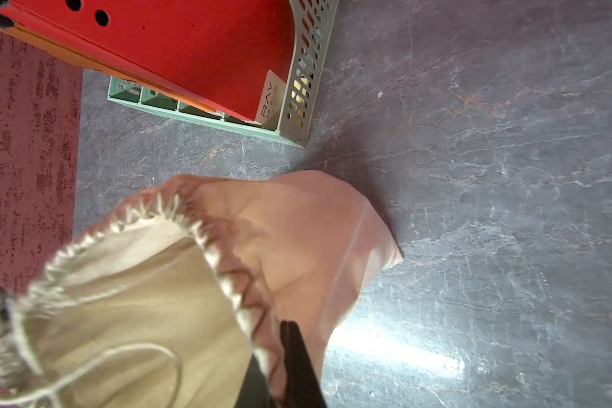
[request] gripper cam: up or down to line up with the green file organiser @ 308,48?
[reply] up
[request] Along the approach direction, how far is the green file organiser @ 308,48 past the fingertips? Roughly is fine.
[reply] about 30 cm
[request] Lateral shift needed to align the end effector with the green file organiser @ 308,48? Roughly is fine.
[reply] 4 cm right
